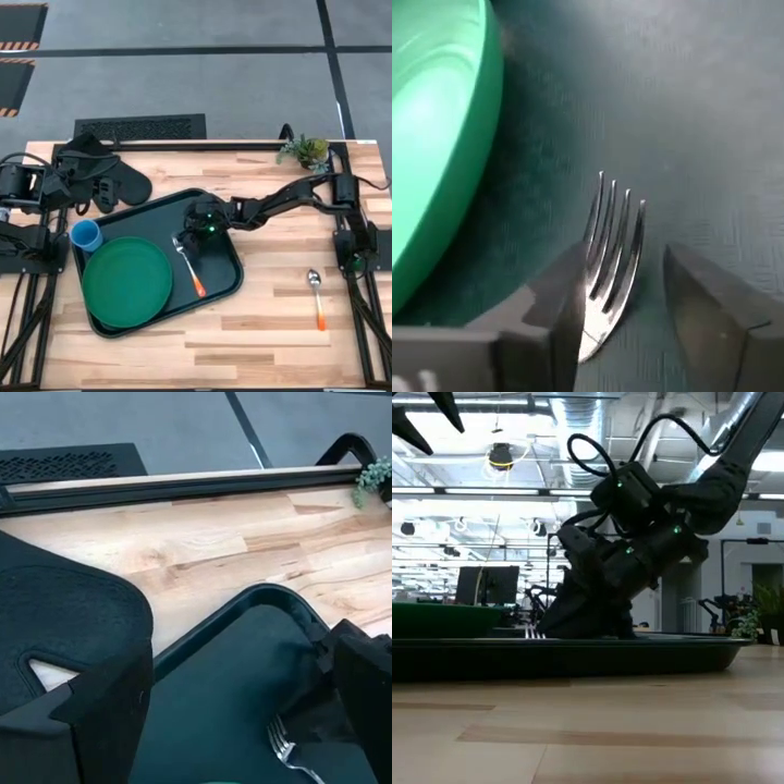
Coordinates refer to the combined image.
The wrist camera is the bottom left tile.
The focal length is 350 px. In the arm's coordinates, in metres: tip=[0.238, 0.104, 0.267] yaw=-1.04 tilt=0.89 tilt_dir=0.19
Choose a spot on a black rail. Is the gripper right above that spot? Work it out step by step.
Black rail: at (132, 488)
Spot straight below the gripper: (112, 733)
Offset right in the picture ≈ -0.011 m (as if seen from straight overhead; perspective puts the point's pixel right of the landing spot)
Offset up in the picture ≈ 0.303 m
Picture right, in the arm's axes = (cos(yaw), sin(yaw)) = (cos(-1.04), sin(-1.04)) = (0.506, -0.862)
Picture up, in the arm's axes = (-sin(yaw), cos(yaw)) = (0.862, 0.506)
Move = offset right × picture right + offset up × picture up = -0.011 × (0.506, -0.862) + 0.303 × (0.862, 0.506) = (0.256, 0.163) m
Goal = tip + move = (0.238, 0.104) + (0.256, 0.163) = (0.494, 0.267) m
Length of the move = √(0.256² + 0.163²) = 0.303 m
Lined up (within 0.02 m)? 0.303 ≥ 0.02, so no
